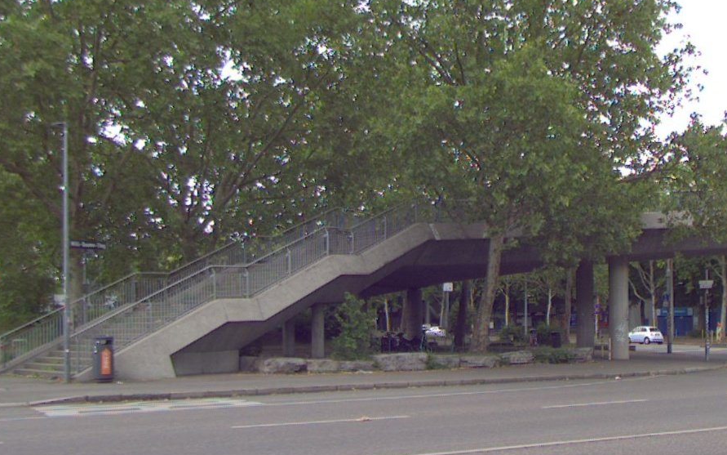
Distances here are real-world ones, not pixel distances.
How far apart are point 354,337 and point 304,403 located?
10.6 m

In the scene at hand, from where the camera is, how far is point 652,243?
32797mm

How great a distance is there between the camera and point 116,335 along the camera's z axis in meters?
21.6

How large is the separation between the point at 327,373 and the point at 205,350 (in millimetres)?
4534

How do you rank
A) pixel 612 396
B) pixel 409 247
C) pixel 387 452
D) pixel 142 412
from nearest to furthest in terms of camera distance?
1. pixel 387 452
2. pixel 142 412
3. pixel 612 396
4. pixel 409 247

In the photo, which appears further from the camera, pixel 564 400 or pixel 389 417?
pixel 564 400

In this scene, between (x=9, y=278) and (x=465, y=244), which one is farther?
(x=9, y=278)

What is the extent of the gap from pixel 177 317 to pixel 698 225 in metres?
17.3

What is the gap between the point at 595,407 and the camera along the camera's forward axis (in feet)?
42.4

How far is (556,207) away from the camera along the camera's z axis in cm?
2327

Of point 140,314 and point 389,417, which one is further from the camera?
point 140,314

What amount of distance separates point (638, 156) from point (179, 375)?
60.1ft

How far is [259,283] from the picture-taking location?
933 inches

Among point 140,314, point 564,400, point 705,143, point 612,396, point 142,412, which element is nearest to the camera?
point 142,412

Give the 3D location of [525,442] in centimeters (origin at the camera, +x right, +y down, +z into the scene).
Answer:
(186, 235, 892)

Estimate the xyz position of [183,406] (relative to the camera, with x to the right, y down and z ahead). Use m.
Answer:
(-3.02, 2.87, 13.41)

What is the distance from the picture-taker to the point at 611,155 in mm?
25999

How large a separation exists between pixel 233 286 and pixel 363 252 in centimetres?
430

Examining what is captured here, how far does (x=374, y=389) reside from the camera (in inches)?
677

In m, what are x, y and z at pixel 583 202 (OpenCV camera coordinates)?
(6.43, -0.69, 23.30)

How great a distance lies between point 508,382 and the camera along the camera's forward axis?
18.9 metres

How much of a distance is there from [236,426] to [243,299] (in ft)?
40.2

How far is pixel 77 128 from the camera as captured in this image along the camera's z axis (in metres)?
23.7
